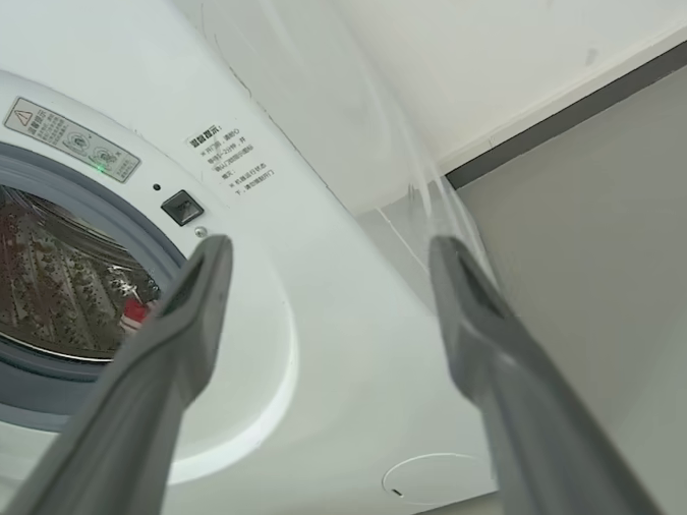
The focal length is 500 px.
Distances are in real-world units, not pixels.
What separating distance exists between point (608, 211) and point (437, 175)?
0.262 metres

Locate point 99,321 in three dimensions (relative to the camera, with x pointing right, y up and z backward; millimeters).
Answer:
(-373, -96, -759)

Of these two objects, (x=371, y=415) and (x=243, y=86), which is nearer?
(x=243, y=86)

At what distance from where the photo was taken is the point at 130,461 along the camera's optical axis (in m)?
0.068

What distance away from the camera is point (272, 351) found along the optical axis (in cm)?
44.7

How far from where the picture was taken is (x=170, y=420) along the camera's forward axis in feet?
0.262

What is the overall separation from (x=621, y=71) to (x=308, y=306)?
78.4cm

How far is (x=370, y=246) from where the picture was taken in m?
0.350

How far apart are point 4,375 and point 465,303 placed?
0.604 m

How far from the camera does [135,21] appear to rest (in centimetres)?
25.1

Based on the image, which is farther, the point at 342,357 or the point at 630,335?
the point at 630,335

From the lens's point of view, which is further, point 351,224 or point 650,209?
point 650,209

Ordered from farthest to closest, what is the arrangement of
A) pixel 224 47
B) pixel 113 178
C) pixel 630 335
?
pixel 630 335
pixel 113 178
pixel 224 47

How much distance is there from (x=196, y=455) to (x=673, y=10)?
0.965 meters

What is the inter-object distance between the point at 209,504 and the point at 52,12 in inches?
20.93

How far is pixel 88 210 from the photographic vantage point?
1.143ft

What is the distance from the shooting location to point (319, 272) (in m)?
0.362

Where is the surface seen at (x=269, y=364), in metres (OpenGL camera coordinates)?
(-0.068, -0.096, -0.459)

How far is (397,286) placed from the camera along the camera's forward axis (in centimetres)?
37.2

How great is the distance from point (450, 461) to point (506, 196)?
0.551 meters

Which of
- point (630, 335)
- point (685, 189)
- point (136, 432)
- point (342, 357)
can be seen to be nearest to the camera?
point (136, 432)

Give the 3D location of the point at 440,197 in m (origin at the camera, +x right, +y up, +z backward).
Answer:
(0.139, 0.088, -0.735)

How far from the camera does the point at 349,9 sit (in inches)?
32.12
